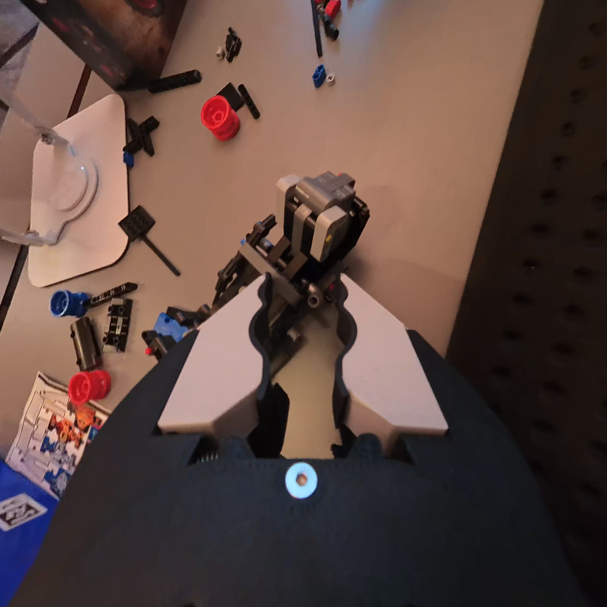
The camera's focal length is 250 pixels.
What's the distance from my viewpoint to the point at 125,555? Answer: 40 millimeters
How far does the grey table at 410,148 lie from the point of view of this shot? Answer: 200 millimeters
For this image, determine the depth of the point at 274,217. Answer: 163 millimeters
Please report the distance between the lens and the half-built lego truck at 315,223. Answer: 127 millimeters
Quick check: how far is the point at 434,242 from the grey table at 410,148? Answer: 80 millimeters
